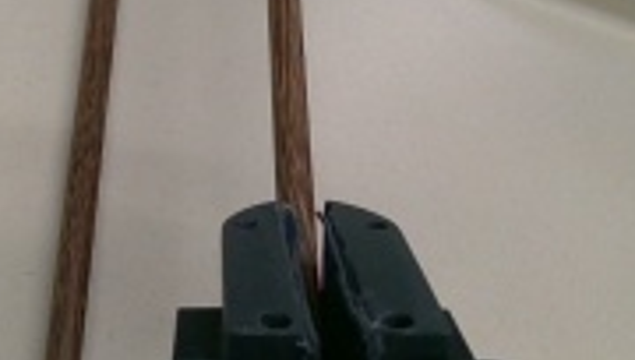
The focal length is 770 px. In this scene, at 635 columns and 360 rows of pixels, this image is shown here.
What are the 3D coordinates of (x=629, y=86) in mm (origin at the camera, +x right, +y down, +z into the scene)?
(108, -32, 285)

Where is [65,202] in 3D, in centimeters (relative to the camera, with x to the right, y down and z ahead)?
(-4.8, 0.4, 14.2)

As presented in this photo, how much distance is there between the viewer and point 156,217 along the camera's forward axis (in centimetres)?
15.2

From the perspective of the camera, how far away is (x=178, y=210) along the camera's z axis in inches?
6.11

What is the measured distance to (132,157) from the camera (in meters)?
0.158

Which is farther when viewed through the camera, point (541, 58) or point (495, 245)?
point (541, 58)

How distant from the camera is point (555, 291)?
0.196 meters

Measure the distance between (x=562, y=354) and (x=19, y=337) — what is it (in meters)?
0.123

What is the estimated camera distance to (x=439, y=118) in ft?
0.716

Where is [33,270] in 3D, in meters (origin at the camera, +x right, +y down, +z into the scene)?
(-0.051, 0.016, 0.131)

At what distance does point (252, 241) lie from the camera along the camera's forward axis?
3.74 inches

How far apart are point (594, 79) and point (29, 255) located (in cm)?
20.8

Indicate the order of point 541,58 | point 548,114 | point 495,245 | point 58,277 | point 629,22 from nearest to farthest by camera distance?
point 58,277 → point 495,245 → point 548,114 → point 541,58 → point 629,22

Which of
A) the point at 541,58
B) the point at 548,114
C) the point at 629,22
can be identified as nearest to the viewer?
the point at 548,114

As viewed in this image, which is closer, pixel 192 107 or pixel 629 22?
pixel 192 107

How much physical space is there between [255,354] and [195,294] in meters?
0.070

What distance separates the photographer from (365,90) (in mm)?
211

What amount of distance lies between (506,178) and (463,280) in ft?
0.145

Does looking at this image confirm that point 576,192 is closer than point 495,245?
No

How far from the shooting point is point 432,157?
0.676ft

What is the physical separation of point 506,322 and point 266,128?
71mm

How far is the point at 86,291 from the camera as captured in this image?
0.430 ft
